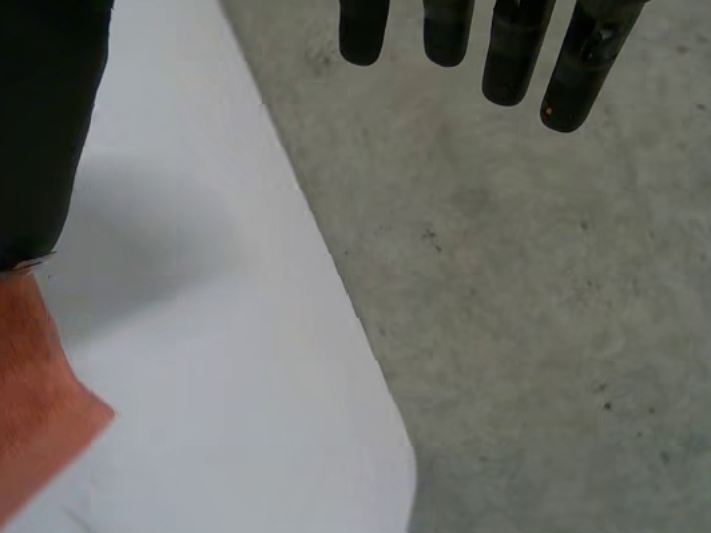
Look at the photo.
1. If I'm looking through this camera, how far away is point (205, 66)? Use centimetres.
43.7 cm
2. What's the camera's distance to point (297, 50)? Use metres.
0.520 m
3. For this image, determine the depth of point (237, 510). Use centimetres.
28.5 cm
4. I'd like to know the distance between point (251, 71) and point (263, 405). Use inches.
13.9 in
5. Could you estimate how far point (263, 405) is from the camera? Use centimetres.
34.4 cm
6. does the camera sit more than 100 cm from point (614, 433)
no
